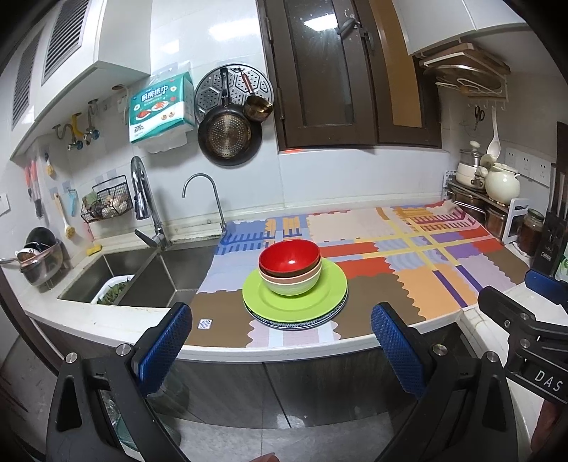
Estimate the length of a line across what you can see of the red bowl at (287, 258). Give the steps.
Real size ≈ 11.6 cm
Edges: (259, 262), (320, 254)
Size in the image = sqrt((320 - 259)^2 + (262 - 254)^2) = 62 px
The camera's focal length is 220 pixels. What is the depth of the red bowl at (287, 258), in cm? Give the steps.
Depth = focal length * real size / size in the image = 220 * 11.6 / 62 = 41.2 cm
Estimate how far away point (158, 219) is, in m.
0.705
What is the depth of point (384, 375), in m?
0.410
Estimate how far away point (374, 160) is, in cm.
70.0
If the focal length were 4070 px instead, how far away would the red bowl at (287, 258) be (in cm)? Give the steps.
Depth = focal length * real size / size in the image = 4070 * 11.6 / 62 = 761.5 cm
